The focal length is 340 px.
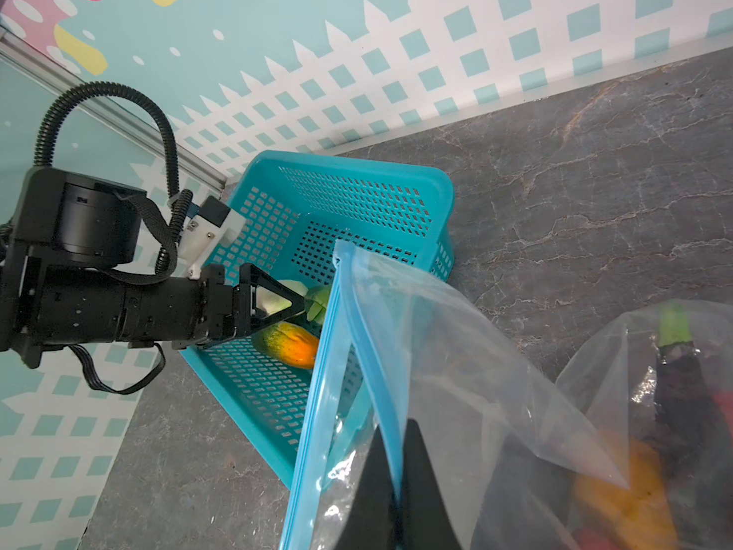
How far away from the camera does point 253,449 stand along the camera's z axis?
44.9 cm

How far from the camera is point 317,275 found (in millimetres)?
487

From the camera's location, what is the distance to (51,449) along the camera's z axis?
641 mm

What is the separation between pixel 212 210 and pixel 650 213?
1.368 ft

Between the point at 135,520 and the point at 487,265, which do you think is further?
the point at 135,520

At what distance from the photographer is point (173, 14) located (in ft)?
1.503

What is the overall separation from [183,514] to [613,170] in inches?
25.05

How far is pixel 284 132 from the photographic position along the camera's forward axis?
620 millimetres

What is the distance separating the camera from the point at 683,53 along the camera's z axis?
294 millimetres

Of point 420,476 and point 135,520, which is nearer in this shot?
point 420,476

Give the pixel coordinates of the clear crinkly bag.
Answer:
(472, 372)

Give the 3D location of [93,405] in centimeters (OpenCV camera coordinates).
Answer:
(-49.4, 22.1, 68.3)

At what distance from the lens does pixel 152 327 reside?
30.7 centimetres

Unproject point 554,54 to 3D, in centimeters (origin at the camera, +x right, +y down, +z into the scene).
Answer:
(21.9, -24.1, 35.6)

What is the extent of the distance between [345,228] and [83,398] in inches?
22.80

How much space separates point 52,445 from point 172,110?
0.583 m

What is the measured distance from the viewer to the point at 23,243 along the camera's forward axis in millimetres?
234

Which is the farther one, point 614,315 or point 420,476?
point 614,315
